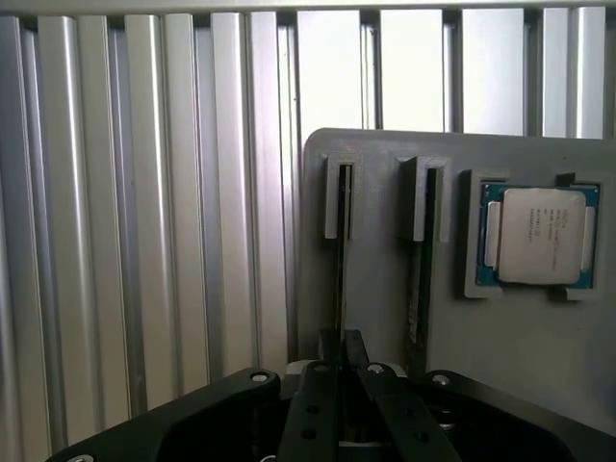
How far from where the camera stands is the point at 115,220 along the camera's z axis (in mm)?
186

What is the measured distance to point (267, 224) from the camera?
0.610ft

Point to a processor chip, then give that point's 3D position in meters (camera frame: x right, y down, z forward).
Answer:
[534,236], at (0.099, 0.000, 0.164)

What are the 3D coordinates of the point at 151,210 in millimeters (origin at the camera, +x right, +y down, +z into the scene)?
(-76, -12, 186)

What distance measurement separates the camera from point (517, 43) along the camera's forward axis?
18.3 cm

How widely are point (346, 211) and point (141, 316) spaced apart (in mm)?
115

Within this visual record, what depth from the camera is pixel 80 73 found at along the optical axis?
183mm

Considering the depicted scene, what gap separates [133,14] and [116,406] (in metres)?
0.193

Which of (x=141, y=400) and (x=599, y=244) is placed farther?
(x=141, y=400)

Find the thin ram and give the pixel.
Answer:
[339, 278]

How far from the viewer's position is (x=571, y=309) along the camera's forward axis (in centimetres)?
18.1

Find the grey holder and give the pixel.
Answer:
(378, 289)

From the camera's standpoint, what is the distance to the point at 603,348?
0.182m

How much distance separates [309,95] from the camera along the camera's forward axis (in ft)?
0.599

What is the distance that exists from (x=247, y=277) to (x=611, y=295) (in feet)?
0.580

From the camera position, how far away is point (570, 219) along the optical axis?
0.537 feet

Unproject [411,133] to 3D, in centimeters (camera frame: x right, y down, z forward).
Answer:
(4.9, -4.8, 17.6)

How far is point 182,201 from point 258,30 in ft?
0.297
